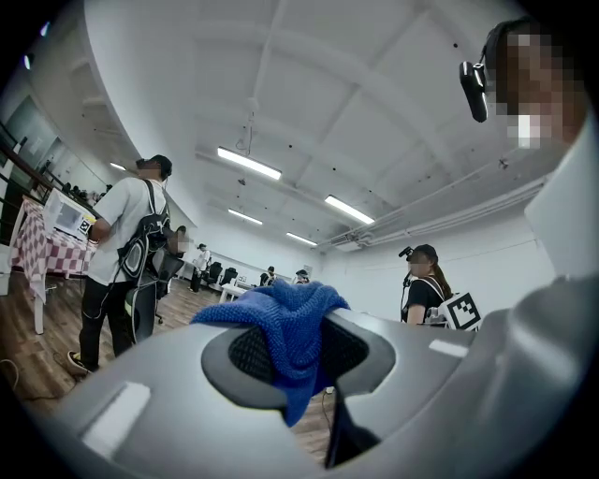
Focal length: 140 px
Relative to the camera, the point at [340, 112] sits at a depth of 6.2 ft.
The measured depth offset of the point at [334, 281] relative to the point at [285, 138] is 8.9 ft.
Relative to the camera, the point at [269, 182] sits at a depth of 11.8 ft.
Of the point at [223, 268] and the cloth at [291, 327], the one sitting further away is the point at [223, 268].
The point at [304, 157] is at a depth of 9.6 ft.
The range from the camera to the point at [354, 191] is 11.3 ft.
